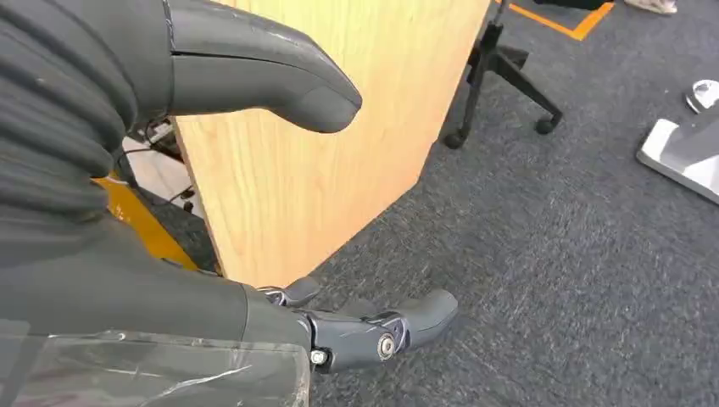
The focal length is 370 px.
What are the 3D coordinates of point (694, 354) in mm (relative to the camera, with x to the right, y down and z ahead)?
(770, 342, 837)

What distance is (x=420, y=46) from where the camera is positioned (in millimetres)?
569

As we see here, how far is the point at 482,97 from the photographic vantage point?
134.8 cm

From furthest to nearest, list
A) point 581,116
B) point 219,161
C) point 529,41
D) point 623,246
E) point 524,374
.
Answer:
point 529,41 → point 581,116 → point 623,246 → point 524,374 → point 219,161

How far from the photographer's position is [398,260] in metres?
0.85

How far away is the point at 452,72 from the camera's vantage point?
72.8 cm

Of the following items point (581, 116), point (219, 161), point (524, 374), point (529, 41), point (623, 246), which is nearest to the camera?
point (219, 161)

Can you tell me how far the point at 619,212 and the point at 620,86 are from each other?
32.47 inches

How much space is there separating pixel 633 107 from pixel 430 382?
148.7 centimetres

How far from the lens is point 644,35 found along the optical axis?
2020 mm

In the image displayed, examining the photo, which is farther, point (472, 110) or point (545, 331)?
point (472, 110)

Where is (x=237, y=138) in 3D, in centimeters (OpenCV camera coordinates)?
(-13.0, -7.2, 39.0)

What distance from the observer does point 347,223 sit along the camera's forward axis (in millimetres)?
792

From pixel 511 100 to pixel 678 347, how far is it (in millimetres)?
910

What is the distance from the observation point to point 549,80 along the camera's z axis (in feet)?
5.00

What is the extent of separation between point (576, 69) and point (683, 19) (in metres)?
1.36

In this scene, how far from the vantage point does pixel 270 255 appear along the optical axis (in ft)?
1.99

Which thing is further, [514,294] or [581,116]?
[581,116]

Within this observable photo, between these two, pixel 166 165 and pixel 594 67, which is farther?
pixel 594 67

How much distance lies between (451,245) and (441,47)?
0.47 meters

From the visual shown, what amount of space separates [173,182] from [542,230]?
3.038 feet

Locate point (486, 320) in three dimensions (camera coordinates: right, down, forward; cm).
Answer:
(27.6, 25.1, 80.0)

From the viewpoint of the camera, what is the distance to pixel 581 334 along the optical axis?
0.81 metres
